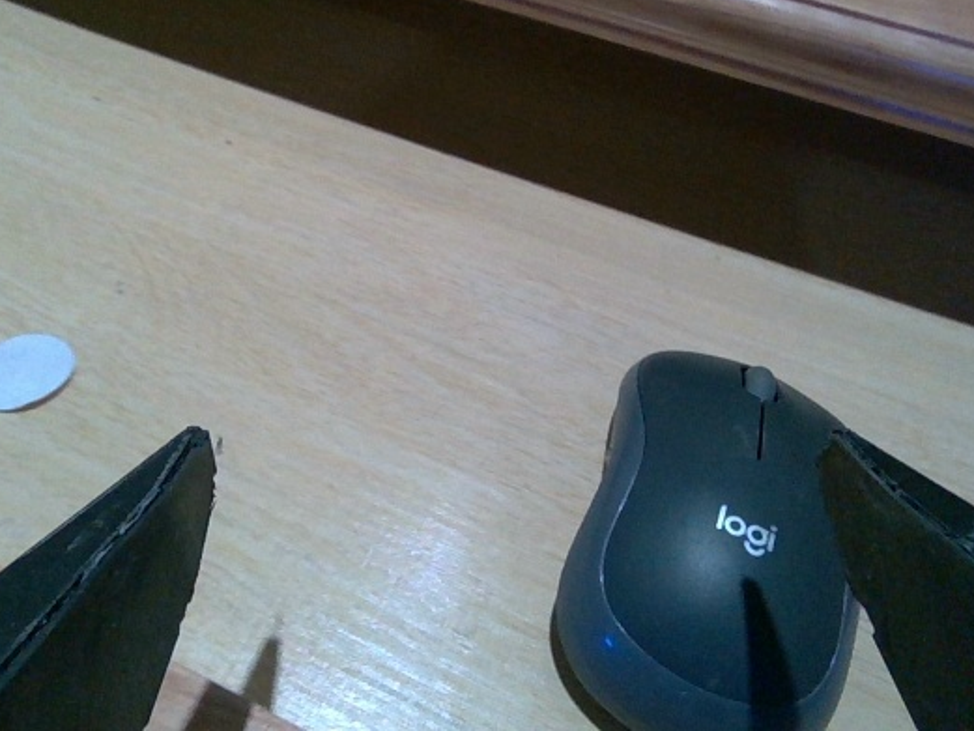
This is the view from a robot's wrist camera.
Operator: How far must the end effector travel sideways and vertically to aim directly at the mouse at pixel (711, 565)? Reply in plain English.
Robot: It needs 41 mm right and 44 mm down.
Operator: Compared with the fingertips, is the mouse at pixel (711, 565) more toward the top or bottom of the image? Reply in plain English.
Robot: The mouse at pixel (711, 565) is closer to the bottom edge than the fingertips.
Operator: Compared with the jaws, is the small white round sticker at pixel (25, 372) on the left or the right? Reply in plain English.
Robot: That's left.
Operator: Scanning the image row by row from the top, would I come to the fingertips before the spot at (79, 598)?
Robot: Yes.
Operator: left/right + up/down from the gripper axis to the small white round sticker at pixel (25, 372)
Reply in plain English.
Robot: You'd move 119 mm left and 45 mm down.
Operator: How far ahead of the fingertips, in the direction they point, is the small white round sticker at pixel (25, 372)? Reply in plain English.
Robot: Looks like 80 mm.
